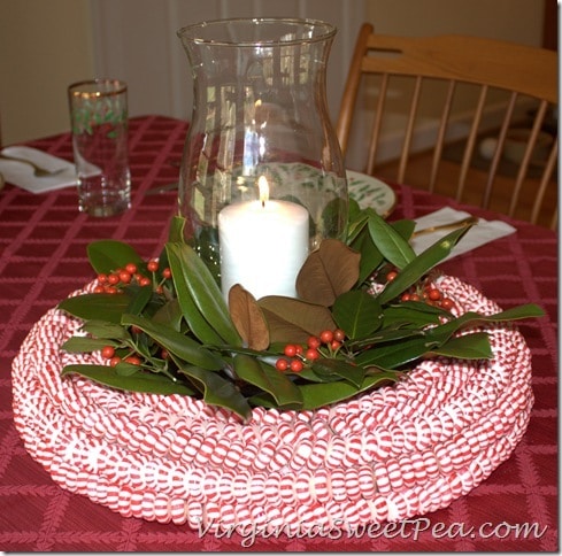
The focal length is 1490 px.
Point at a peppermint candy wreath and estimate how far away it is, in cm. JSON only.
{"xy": [275, 447], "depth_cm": 126.2}
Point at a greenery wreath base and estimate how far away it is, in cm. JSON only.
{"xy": [259, 333], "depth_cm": 130.8}
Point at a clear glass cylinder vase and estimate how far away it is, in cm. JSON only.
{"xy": [261, 149], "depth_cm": 138.2}
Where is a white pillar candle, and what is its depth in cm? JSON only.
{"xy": [262, 246], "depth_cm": 136.2}
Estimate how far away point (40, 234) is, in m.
1.978
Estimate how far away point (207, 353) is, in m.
1.325
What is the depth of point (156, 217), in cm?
204.2
